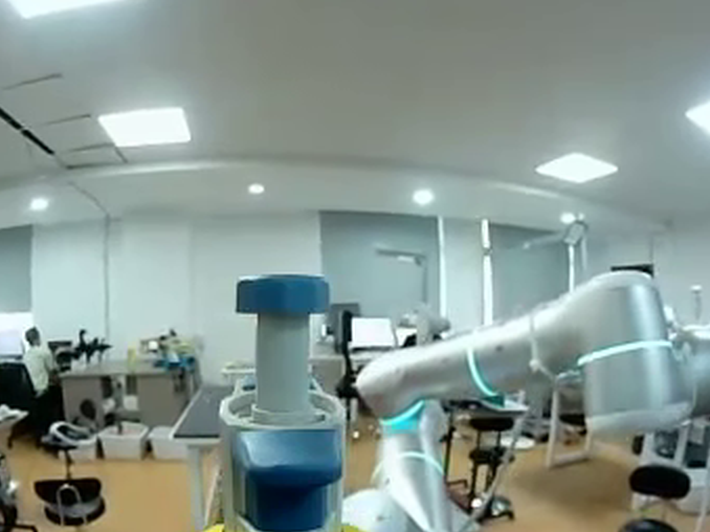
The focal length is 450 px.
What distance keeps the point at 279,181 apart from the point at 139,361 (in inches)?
87.14

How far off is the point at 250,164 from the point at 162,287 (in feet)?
6.885

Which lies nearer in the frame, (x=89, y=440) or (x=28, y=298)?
(x=89, y=440)

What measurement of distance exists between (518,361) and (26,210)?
5.154 metres

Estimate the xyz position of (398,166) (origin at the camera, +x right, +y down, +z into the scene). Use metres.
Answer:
(0.436, -0.960, 4.201)

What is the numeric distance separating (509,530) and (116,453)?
10.297ft

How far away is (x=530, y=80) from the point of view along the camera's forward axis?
2.453 m

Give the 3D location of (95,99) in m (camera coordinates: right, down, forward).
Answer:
(-1.541, -1.147, 2.332)

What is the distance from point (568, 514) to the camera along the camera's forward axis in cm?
236.0

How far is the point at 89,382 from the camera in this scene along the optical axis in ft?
10.776

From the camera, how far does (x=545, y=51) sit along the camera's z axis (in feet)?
6.893

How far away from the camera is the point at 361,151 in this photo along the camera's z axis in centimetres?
389.1

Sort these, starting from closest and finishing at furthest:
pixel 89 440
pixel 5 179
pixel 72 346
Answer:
pixel 89 440, pixel 5 179, pixel 72 346

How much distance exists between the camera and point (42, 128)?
2486 mm

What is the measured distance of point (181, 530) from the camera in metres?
2.079

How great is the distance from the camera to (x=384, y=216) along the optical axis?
588.2 centimetres

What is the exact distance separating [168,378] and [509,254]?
191.57 inches

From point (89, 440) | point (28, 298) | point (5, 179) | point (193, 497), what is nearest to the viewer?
point (193, 497)

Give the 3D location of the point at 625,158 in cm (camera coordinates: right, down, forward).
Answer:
(247.1, -110.6, 345.7)

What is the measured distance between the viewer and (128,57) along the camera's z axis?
1984mm

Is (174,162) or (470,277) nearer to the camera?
(174,162)

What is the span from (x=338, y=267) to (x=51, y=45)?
14.243 ft

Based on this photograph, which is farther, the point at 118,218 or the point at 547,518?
the point at 118,218
